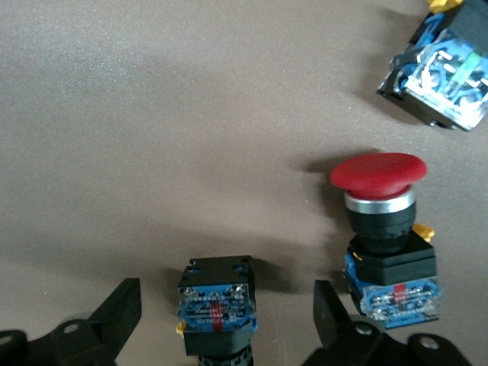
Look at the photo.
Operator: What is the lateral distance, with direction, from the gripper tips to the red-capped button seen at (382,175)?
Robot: Right: 6.5 cm
